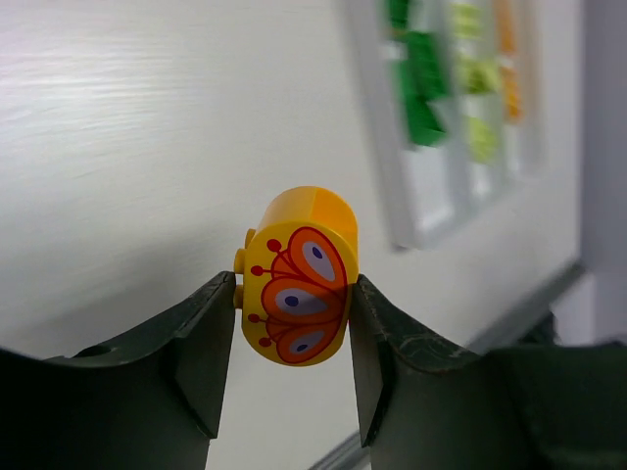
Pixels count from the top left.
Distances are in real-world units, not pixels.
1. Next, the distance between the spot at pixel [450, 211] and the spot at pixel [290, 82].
About 24.3 cm.
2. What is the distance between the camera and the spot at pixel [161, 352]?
About 7.4 cm.
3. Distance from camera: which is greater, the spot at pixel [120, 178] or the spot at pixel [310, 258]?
The spot at pixel [120, 178].
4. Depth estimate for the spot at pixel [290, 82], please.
About 29.3 cm.
